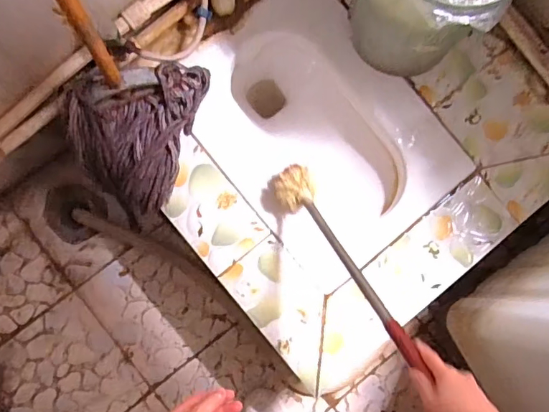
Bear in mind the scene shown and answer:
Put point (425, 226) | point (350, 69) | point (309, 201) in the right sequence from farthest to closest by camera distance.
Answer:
point (350, 69), point (425, 226), point (309, 201)

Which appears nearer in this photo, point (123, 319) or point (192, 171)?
point (192, 171)

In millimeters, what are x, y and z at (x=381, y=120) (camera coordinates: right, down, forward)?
(238, -188, 1066)

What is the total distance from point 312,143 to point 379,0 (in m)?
0.339

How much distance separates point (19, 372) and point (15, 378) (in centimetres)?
1.6

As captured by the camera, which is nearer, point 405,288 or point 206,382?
point 405,288

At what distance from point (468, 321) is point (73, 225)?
0.912m

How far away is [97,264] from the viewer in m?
1.139

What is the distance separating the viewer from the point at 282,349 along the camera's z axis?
90.7 centimetres

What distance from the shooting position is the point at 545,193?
1039 millimetres

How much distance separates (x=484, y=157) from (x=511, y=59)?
0.809 feet

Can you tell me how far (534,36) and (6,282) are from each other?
132.3 centimetres

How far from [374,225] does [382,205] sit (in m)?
0.048

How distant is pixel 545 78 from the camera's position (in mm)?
1082

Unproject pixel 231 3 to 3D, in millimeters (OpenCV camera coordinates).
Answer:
(-83, -394, 972)

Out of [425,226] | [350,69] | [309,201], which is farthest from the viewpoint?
[350,69]

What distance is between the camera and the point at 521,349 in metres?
0.806

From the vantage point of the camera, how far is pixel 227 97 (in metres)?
1.032

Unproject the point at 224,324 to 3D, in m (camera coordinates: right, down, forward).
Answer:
(-0.118, 0.286, 1.144)

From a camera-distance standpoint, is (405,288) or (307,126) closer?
(405,288)

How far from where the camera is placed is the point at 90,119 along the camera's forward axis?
2.930 feet

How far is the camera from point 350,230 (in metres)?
1.089

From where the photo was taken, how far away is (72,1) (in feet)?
2.183
